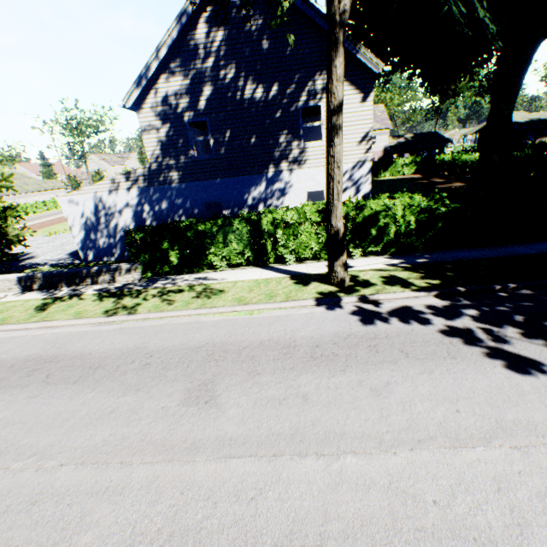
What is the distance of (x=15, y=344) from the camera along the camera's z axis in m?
7.82

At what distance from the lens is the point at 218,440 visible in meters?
4.38

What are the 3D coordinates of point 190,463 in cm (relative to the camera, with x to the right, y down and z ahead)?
(-124, 284, 409)

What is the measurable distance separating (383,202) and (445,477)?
8.90 metres

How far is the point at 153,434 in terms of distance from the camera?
4609mm

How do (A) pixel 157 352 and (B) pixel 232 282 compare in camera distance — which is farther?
(B) pixel 232 282

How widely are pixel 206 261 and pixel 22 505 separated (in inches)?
328

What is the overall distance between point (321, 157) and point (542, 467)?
11.9 m

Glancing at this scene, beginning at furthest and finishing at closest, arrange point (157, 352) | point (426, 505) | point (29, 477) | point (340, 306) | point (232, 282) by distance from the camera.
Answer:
1. point (232, 282)
2. point (340, 306)
3. point (157, 352)
4. point (29, 477)
5. point (426, 505)

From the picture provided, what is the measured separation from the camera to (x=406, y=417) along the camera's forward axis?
14.4 ft

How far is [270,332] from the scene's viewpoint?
23.0 ft

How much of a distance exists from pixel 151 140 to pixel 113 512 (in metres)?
13.2

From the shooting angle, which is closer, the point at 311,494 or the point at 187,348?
the point at 311,494

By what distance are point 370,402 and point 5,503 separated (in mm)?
5611

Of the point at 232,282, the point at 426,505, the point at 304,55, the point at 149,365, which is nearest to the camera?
the point at 426,505

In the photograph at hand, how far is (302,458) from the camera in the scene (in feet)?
13.0

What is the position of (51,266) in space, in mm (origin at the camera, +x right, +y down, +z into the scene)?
(-12221, -400, 15070)

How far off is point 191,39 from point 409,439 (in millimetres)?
14670

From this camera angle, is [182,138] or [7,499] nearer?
[7,499]

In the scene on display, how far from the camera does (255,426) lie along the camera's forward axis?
14.9 feet

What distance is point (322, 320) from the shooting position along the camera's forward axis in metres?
7.23

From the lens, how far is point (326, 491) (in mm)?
3549

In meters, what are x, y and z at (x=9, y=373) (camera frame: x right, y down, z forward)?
(-6.35, 2.42, 6.58)
